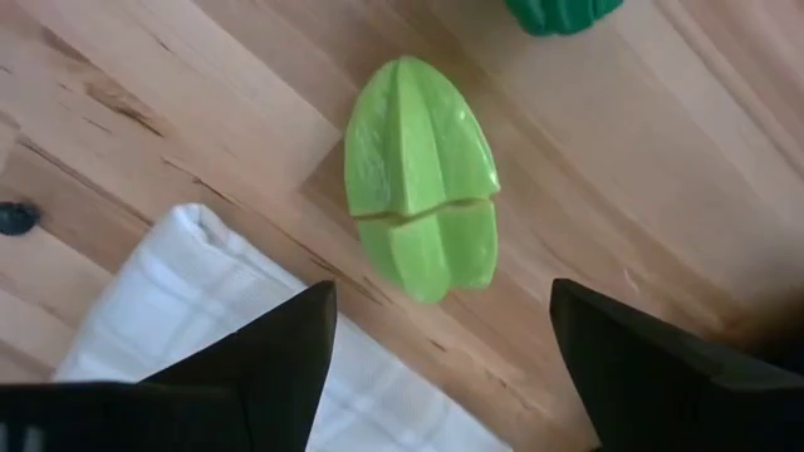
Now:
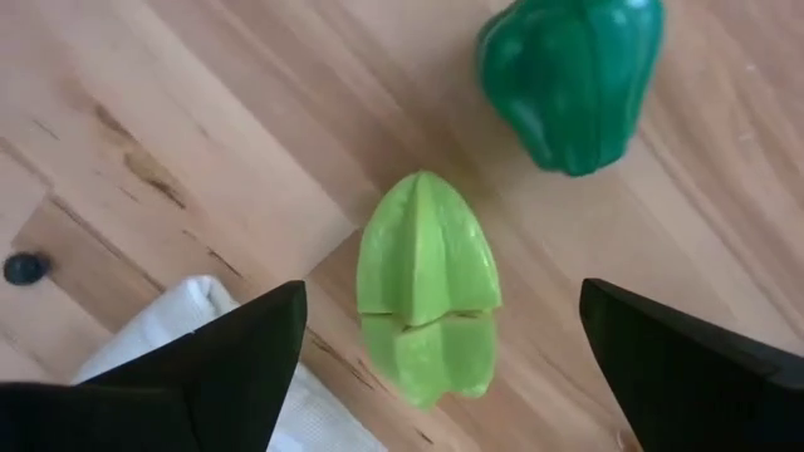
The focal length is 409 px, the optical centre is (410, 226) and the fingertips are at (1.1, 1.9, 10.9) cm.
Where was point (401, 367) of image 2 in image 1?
[400, 263]
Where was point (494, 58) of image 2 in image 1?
out of view
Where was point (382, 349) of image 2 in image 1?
[380, 251]
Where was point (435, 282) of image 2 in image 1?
[426, 172]
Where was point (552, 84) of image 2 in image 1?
out of view
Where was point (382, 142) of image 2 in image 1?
[356, 31]
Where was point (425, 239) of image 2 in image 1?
[410, 126]
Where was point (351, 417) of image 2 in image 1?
[370, 339]
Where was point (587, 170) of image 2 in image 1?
[583, 24]
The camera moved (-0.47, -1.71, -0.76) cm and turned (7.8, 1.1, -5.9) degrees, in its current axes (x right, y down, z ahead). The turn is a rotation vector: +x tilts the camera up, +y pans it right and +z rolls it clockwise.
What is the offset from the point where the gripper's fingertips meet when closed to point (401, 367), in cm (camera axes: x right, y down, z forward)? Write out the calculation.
Match in image 1: (400, 263)
Lens distortion: small
Corrected for the turn = (400, 263) rotated by (-7.8, -1.1, 5.9) degrees = (385, 318)
Parallax in y = 318 - 367 = -49 px
Pixels from centre = 318 - 226 = 92 px
Depth = (focal length · move down - pixels from centre · move ahead) / parallax = (409 · (-1.71) - 92 · (-0.76)) / (-49) = (-699.39 - (-69.92)) / (-49) = -629.47 / (-49) = 12.8 cm
Right of the camera = (x - centre x) · depth / focal length = (401 - 410) · 12.8 / 409 = -0.3 cm
Down from the camera = (y - centre y) · depth / focal length = (367 - 226) · 12.8 / 409 = 4.4 cm
Offset = (right, down, depth) - fingertips = (-0.3, 4.4, 12.8) - (1.1, 1.9, 10.9) = (-1.4, 2.5, 1.9) cm
Is that point where the fingertips would close? no
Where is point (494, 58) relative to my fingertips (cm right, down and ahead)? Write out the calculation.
Match in image 1: out of view, so can't triangulate
Estimated depth ≈ 11.0 cm
Right of the camera = (x - centre x) · depth / focal length = (494 - 410) · 11.0 / 409 = 2.3 cm
Down from the camera = (y - centre y) · depth / focal length = (58 - 226) · 11.0 / 409 = -4.5 cm
Offset = (right, down, depth) - fingertips = (2.3, -4.5, 11.0) - (1.1, 1.9, 10.9) = (1.2, -6.4, 0.1) cm
Is that point where the fingertips would close? no
